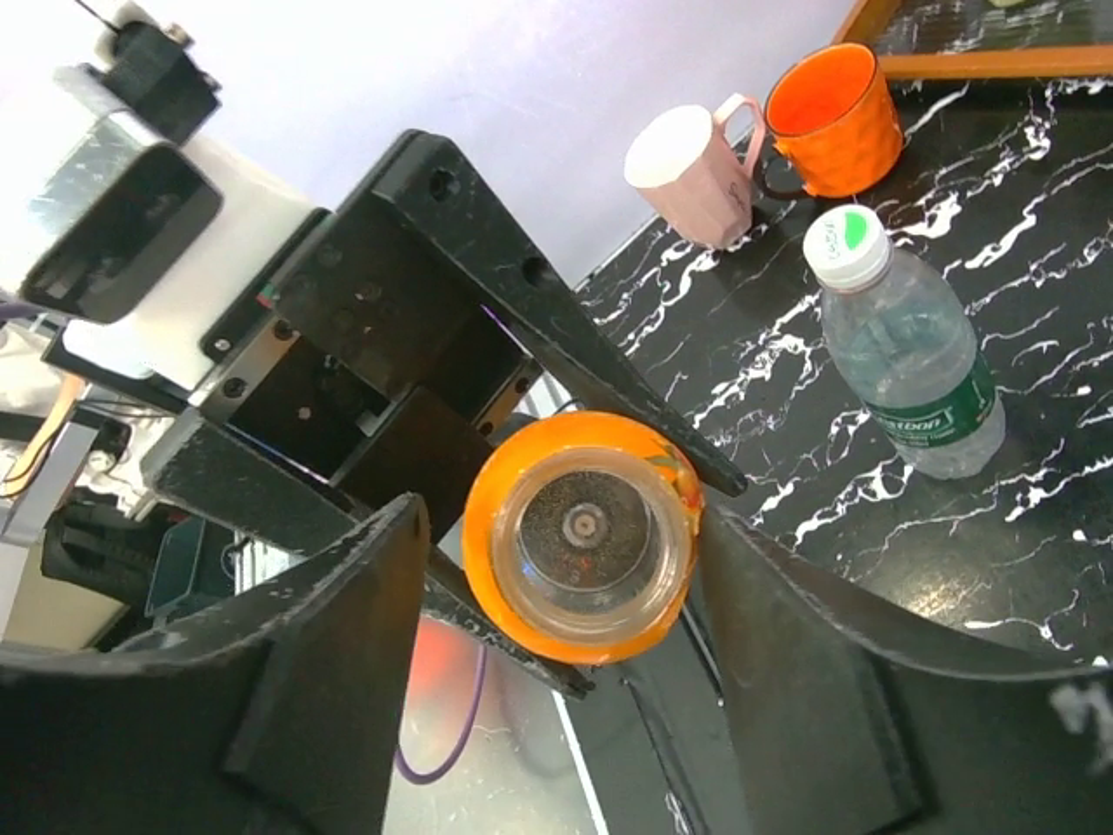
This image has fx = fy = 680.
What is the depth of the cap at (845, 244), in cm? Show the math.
Actual size ≈ 3.5 cm
Edge pixels: (824, 213), (870, 281)
Size in the image = √((870 − 824)² + (281 − 213)²) = 82 px
Distance = focal length × actual size / size in the image = 680 × 3.5 / 82 = 29.0 cm
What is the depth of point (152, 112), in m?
0.14
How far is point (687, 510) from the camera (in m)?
0.15
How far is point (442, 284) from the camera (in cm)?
19.1
